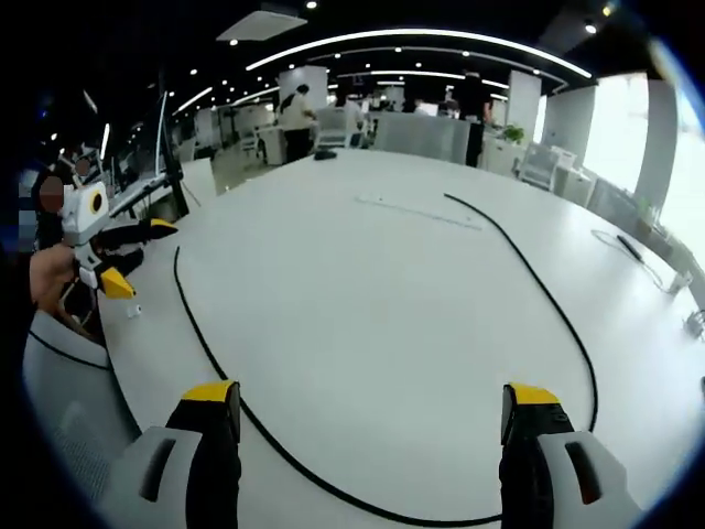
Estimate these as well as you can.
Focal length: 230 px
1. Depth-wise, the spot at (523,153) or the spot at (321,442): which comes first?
the spot at (321,442)
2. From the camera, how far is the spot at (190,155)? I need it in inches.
About 59.3 in.
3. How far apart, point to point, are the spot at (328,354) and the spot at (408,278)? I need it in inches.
Looks like 5.9 in.
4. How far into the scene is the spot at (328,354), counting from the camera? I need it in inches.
8.8 in from the camera.
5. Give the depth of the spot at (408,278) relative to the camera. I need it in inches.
It's roughly 12.3 in from the lens.
